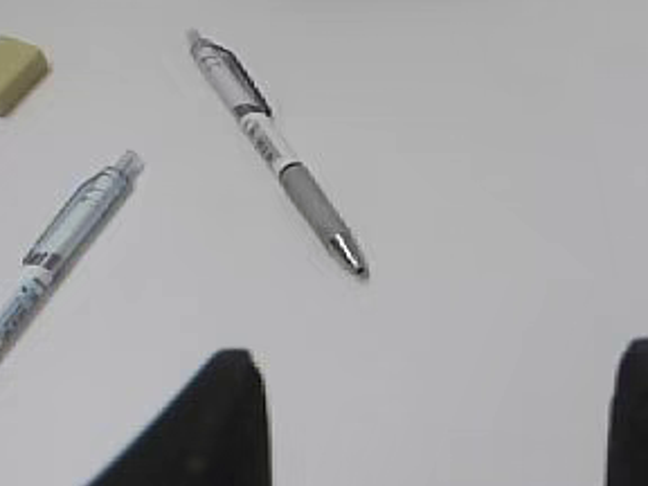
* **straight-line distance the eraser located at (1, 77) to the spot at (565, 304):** 24.7cm
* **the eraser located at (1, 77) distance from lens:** 46.6cm
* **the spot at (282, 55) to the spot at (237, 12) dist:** 3.4cm
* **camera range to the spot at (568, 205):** 41.1cm
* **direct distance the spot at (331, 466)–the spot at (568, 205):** 13.4cm
